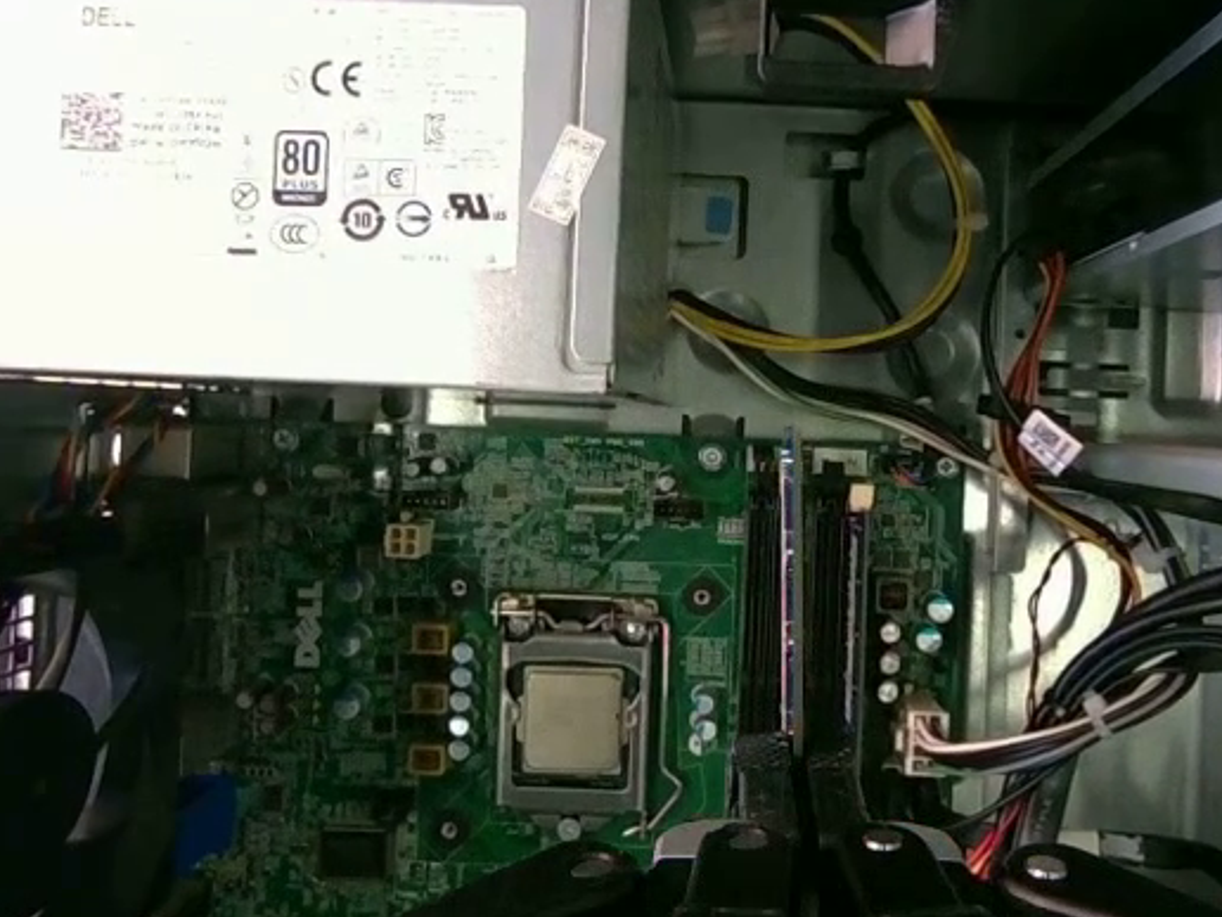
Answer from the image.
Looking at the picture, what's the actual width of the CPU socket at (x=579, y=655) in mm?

Looks like 45 mm.

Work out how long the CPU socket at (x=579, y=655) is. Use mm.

Somewhere around 65 mm.

